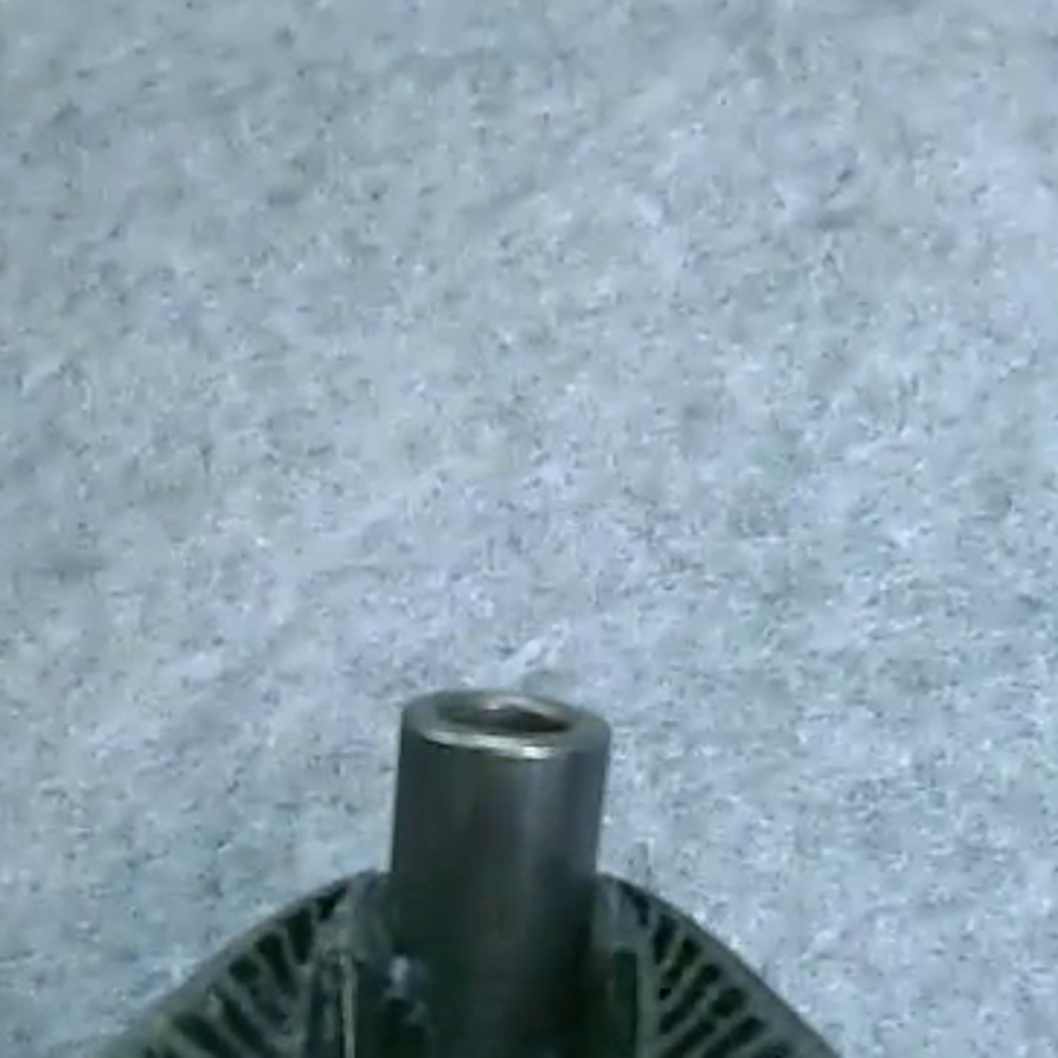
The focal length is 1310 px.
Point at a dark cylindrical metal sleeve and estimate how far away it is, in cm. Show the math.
Pixel: (492, 893)
Edge pixels: (388, 901), (590, 920)
Size in pixels = sqrt((590 - 388)^2 + (920 - 901)^2) = 203 px
Physical size: about 1.9 cm
Depth = focal length * physical size / size in pixels = 1310 * 1.9 / 203 = 12.3 cm
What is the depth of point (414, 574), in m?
0.22
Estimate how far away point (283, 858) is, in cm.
20.5
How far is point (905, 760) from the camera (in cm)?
19.6
